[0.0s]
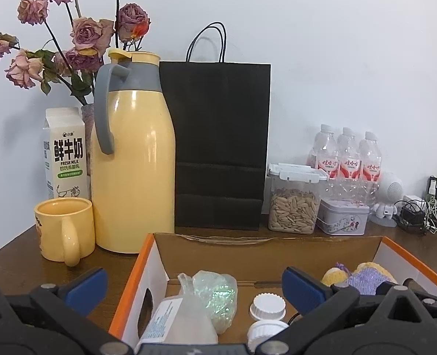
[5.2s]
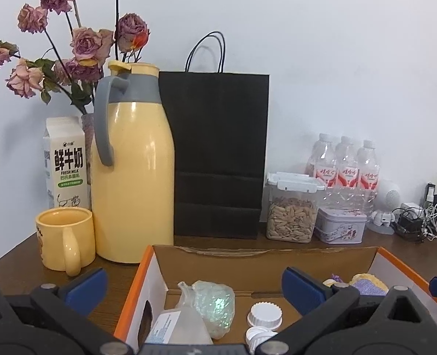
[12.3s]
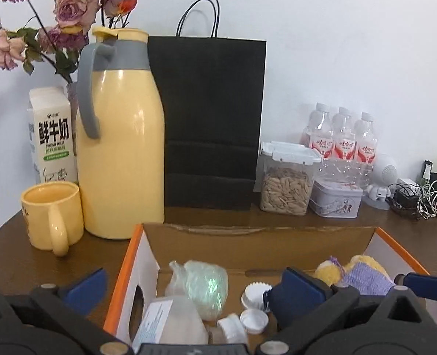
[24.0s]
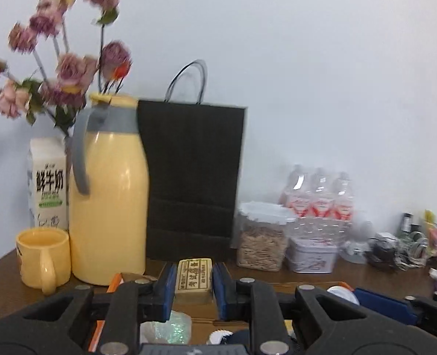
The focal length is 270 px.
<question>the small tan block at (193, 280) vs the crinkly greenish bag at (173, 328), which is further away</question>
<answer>the crinkly greenish bag</answer>
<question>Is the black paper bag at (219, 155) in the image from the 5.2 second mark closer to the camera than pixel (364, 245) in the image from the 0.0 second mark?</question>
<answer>no</answer>
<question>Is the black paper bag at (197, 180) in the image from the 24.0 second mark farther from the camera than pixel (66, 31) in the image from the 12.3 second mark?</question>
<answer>yes</answer>
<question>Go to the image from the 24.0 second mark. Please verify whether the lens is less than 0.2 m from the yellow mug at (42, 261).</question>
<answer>no</answer>
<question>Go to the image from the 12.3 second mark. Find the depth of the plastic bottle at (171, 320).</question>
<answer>about 0.176 m</answer>
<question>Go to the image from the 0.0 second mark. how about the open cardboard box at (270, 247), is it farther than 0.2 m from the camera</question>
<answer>yes</answer>
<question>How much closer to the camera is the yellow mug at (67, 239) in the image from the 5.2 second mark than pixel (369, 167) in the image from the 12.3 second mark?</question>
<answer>0.281 m</answer>
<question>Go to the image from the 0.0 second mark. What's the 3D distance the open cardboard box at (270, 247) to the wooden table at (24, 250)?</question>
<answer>about 0.389 m</answer>
